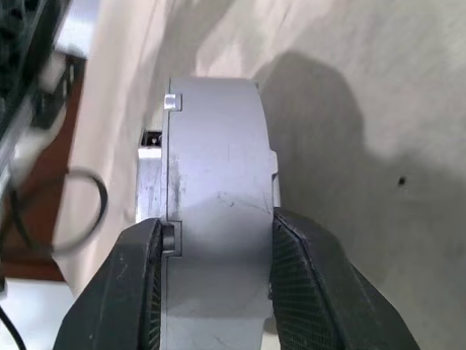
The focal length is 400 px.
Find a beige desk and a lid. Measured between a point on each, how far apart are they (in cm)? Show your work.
Beige desk: pixel (404, 69), depth ≈ 10.4 cm
Lid: pixel (217, 202), depth ≈ 9.2 cm
Offset in the image plane ≈ 6.1 cm
Depth offset = 10.4 - 9.2 = 1.2 cm
Distance = sqrt(offset in the image plane^2 + depth offset^2) = sqrt(6.1^2 + 1.2^2) = 6.2 cm
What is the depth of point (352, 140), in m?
0.118
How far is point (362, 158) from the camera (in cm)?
11.4
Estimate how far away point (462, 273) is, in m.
0.085
